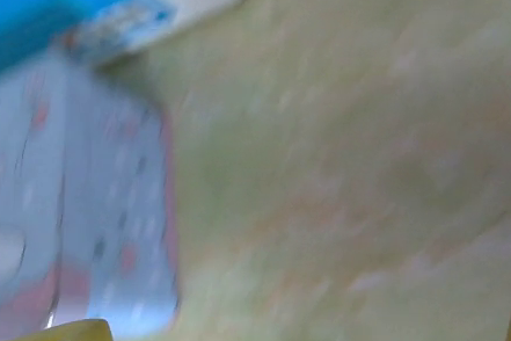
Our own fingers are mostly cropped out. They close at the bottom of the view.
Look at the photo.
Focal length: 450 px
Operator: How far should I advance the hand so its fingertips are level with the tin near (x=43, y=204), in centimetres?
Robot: approximately 9.0 cm
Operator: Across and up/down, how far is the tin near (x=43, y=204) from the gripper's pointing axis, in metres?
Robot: left by 0.107 m; down by 0.021 m
